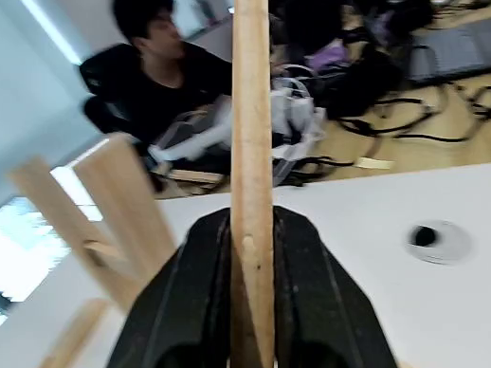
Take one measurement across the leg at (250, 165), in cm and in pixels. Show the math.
Actual span: about 1.3 cm
Opposite edges: (231, 165), (271, 165)
Span in pixels = 271 - 231 = 40 px
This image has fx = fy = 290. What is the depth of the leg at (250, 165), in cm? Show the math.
Depth = focal length * actual span / span in pixels = 290 * 1.3 / 40 = 9.4 cm
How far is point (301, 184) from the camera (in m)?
0.41
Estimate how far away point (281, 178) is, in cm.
44.7
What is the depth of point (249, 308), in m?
0.07
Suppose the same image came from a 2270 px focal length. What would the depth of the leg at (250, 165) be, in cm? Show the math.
Depth = focal length * actual span / span in pixels = 2270 * 1.3 / 40 = 73.8 cm
